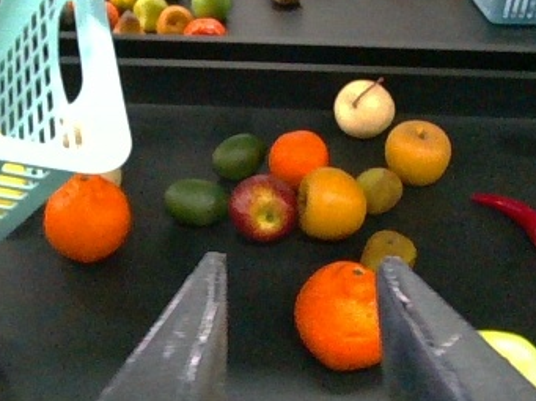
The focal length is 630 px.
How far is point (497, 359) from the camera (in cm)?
7.4
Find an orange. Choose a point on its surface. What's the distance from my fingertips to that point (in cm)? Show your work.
Where the fingertips would meet: at (294, 278), depth ≈ 10.0 cm
Orange: at (340, 315), depth ≈ 56.2 cm
Ahead = object depth − fingertip depth = 56.2 − 10.0 = 46.2 cm
Right of the fingertips ≈ 7.8 cm
Down from the fingertips ≈ 13.7 cm
Total distance = √(ahead² + right² + down²) = √(46.2² + 7.8² + 13.7²) = 48.8 cm
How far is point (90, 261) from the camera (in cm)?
71.9
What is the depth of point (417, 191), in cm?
84.8
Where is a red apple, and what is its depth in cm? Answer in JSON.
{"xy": [264, 208], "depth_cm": 72.1}
